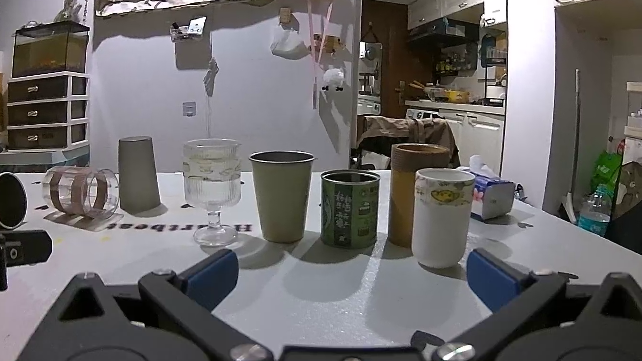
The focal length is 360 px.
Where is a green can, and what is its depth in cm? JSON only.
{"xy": [348, 193], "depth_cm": 39.9}
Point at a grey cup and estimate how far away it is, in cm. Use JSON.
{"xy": [280, 174], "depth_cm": 39.4}
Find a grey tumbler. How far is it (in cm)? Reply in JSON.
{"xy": [139, 193], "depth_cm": 48.4}
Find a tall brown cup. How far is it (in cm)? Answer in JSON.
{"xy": [407, 156], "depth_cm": 39.9}
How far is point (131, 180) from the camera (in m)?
0.477
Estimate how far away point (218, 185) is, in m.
0.379
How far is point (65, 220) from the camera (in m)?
0.397
